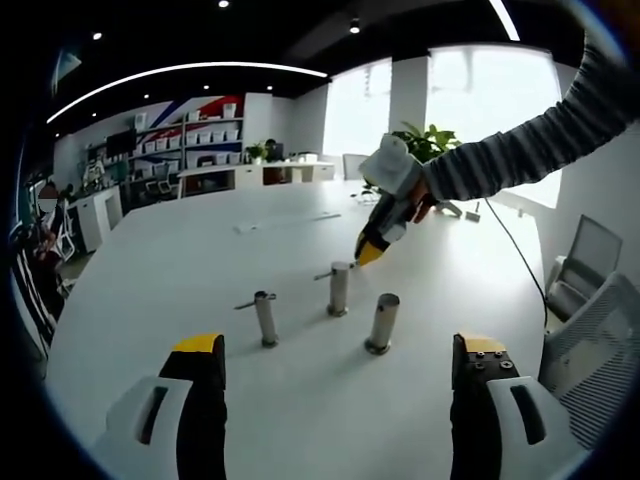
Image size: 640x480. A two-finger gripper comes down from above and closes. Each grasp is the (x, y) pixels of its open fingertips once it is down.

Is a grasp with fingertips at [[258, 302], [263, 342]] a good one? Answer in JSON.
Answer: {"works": true}

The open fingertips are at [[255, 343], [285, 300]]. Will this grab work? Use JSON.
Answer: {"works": true}

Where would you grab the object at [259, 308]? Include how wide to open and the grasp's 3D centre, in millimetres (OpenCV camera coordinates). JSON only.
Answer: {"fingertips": [[250, 333], [284, 306]], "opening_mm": 49, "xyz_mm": [-62, 70, 186]}

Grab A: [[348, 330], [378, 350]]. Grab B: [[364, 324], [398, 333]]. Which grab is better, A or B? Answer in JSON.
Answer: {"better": "B", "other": "misses"}

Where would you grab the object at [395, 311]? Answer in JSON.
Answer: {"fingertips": [[351, 314], [415, 333]]}

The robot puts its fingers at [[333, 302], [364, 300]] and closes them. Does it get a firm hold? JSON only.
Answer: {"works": false, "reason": "slips"}

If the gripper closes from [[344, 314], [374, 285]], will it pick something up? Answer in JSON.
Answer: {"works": false, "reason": "misses"}

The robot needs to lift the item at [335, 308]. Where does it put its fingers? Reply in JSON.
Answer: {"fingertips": [[312, 288], [363, 289]]}

